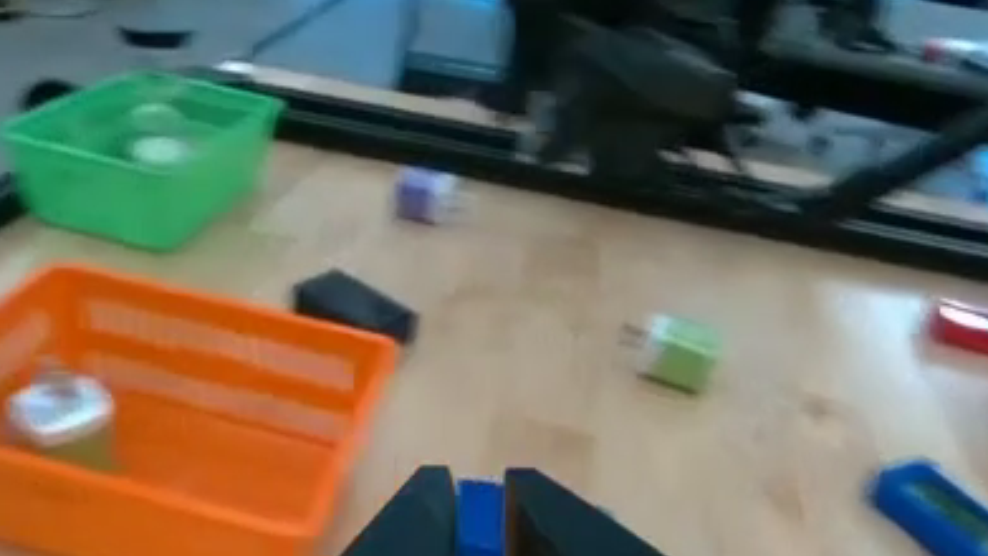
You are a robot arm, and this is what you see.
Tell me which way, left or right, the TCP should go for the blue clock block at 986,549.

Should be right.

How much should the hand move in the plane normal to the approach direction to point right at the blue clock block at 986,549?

You'd move 0.225 meters to the right and 0.130 meters down.

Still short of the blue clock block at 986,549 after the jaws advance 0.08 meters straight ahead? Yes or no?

Yes.

